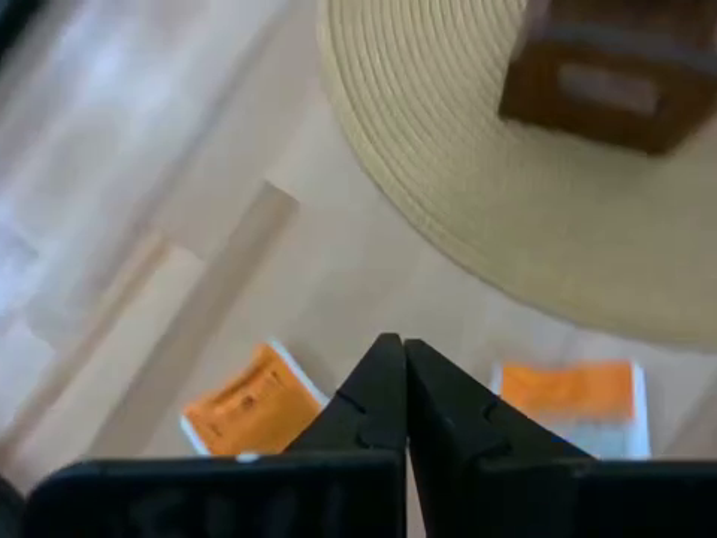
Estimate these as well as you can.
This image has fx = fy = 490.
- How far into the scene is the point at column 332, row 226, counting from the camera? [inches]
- I'd say 9.4 inches.
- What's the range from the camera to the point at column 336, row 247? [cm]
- 23.8 centimetres or so.
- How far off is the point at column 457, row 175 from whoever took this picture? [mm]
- Somewhere near 232 millimetres.
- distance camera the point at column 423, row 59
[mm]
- Approximately 244 millimetres.
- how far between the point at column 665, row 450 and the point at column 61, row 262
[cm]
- Estimated: 30.8 centimetres.
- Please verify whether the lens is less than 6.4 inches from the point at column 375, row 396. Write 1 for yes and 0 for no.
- 1
